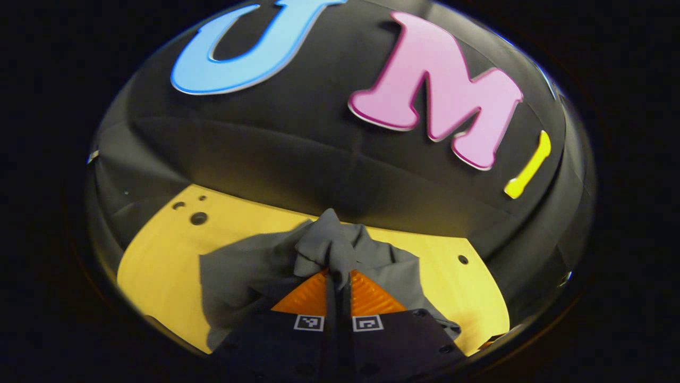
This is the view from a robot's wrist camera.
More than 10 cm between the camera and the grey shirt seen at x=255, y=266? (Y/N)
Y
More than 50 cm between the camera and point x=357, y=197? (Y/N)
N
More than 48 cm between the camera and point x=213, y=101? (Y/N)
N
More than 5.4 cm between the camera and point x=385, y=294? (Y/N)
Y
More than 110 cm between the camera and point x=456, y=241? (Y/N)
N
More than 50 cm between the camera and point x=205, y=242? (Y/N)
N
